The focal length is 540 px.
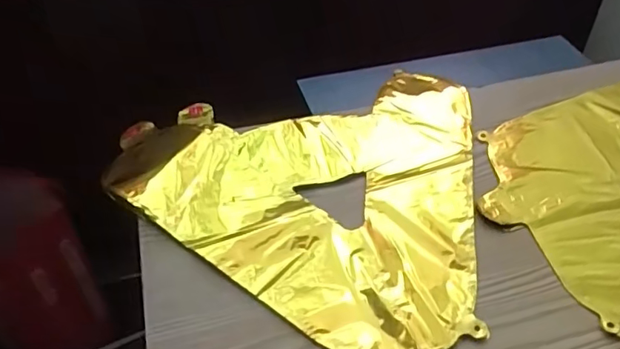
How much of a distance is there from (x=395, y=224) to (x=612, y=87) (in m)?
0.359

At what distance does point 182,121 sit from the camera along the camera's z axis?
60.1 cm

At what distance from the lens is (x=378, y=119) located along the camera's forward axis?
586mm

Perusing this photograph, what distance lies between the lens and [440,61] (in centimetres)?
71.9

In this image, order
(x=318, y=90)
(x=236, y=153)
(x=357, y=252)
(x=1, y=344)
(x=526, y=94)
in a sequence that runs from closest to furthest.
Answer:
1. (x=357, y=252)
2. (x=236, y=153)
3. (x=526, y=94)
4. (x=318, y=90)
5. (x=1, y=344)

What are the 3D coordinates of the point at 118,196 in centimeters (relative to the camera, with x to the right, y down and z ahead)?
(-16.9, 1.9, 50.4)

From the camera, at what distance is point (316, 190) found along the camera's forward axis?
20.42 inches

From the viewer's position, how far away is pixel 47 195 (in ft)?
3.664

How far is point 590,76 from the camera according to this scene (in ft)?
2.105

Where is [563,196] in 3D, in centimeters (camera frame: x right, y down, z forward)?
(25.0, 2.2, 50.4)

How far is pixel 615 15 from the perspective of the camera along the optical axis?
42.28 inches

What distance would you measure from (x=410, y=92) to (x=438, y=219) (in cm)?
20.3

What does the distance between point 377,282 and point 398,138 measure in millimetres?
176

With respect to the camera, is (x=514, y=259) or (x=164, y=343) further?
(x=514, y=259)

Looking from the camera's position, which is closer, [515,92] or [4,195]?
[515,92]

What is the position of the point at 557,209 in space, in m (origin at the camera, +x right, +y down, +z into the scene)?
(0.239, 0.034, 0.495)

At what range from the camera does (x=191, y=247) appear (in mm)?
470

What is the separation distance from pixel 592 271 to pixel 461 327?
13.8cm

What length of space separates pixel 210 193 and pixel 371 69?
29.3 centimetres

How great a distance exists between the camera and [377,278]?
1.451 feet

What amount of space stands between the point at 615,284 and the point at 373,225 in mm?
214

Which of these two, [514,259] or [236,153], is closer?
[514,259]

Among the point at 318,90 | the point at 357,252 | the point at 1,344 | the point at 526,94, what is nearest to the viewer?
the point at 357,252
